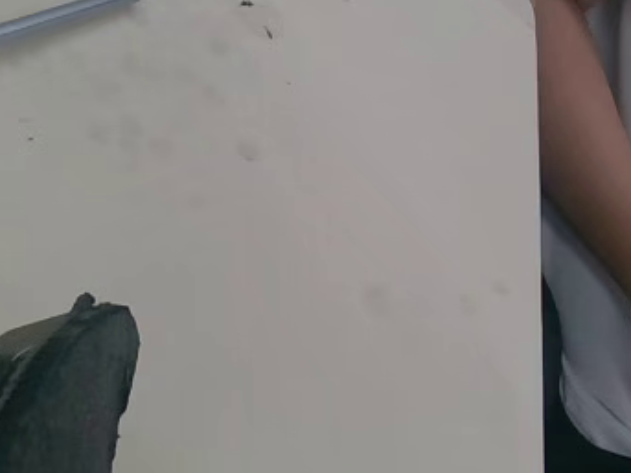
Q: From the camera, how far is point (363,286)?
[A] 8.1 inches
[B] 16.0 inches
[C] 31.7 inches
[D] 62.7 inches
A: A
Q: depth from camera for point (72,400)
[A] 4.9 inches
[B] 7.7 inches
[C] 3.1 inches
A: C
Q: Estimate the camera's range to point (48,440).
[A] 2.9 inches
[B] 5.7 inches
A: A
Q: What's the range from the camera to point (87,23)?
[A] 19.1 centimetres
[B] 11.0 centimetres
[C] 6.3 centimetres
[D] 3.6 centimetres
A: A
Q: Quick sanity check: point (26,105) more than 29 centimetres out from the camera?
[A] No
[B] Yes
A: A
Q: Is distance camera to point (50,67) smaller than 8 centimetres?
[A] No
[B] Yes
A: A
